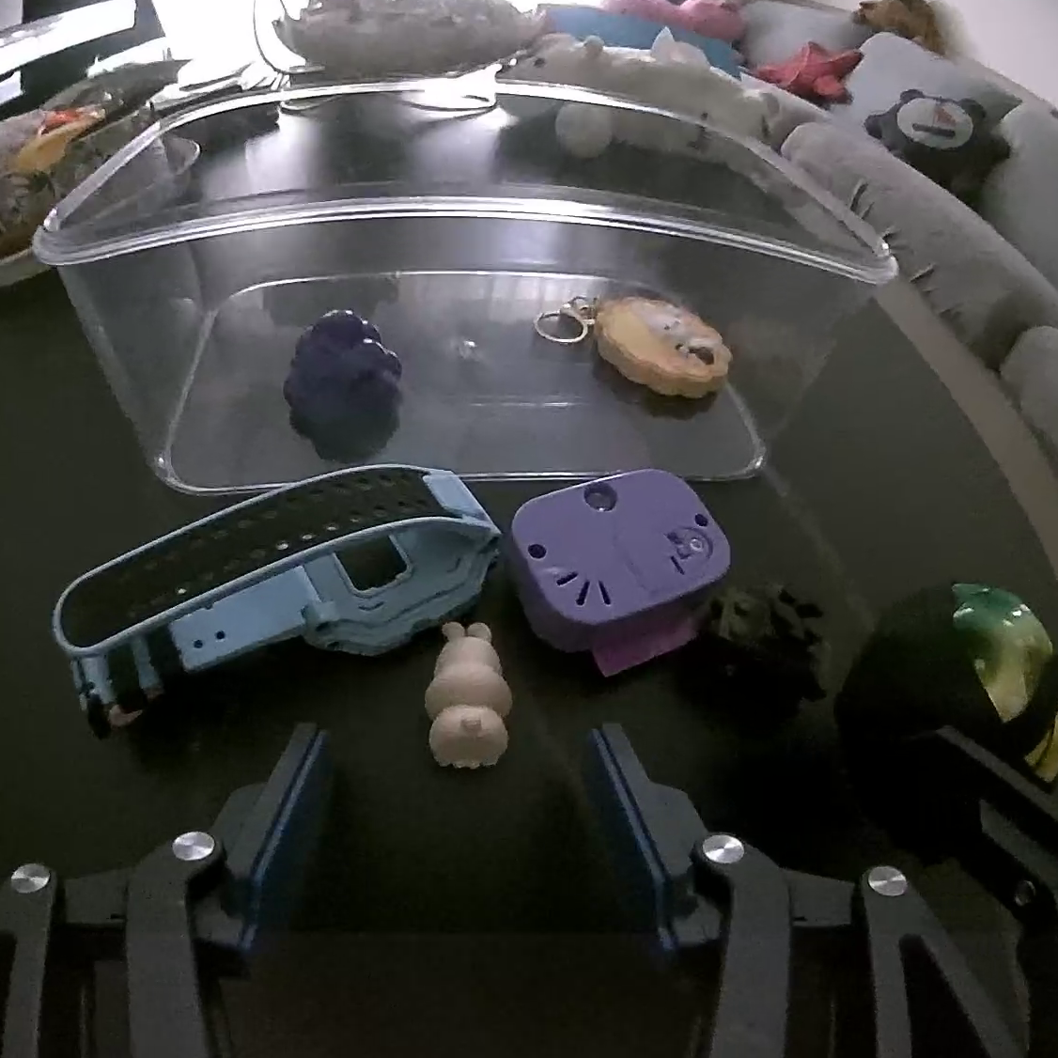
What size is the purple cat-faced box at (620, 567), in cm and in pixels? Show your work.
Actual size: about 4.9 cm
Endpoints: (585, 481), (658, 657)
Size in the image = sqrt((658 - 585)^2 + (657 - 481)^2) = 191 px
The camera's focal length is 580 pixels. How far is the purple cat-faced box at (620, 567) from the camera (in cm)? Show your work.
Distance = focal length * actual size / size in the image = 580 * 4.9 / 191 = 14.9 cm
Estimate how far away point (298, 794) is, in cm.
9.3
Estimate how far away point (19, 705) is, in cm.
13.4
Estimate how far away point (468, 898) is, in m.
0.120
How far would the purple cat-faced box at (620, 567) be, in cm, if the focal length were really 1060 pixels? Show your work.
Distance = focal length * actual size / size in the image = 1060 * 4.9 / 191 = 27.2 cm
